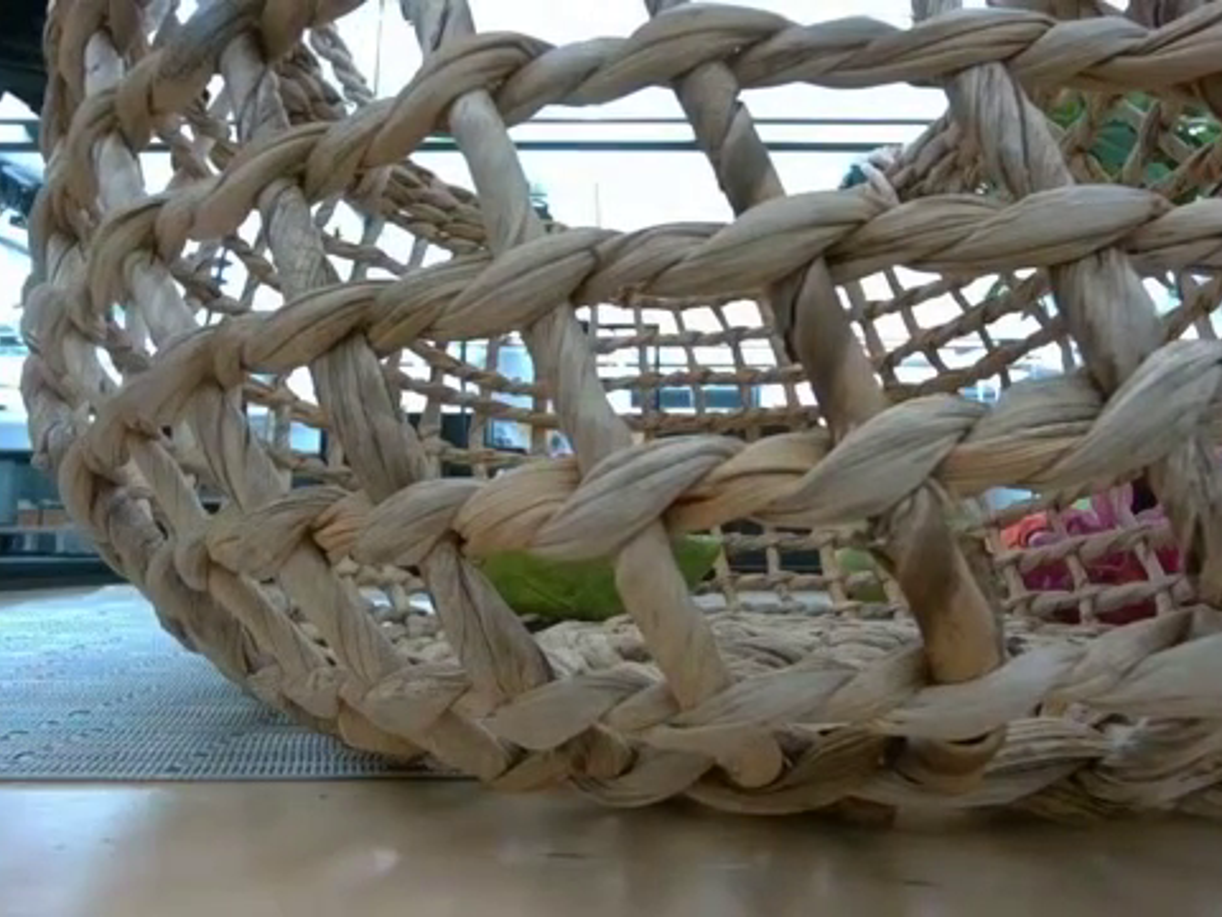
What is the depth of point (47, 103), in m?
0.354
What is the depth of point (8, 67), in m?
0.316
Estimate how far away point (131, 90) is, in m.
0.336
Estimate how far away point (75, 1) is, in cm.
32.3
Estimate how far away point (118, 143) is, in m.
0.428
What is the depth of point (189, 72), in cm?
33.9
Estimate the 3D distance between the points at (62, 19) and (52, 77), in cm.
2.4
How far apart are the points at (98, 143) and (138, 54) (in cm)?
12.1
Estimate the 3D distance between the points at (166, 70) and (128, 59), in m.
0.014
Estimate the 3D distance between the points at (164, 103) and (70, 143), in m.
0.085
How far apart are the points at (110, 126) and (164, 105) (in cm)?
10.5
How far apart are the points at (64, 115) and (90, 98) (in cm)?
1.7
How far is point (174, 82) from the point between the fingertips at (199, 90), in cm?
1.2
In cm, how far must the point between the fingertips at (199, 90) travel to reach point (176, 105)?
1.3
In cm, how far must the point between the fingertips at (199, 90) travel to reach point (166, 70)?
1.5
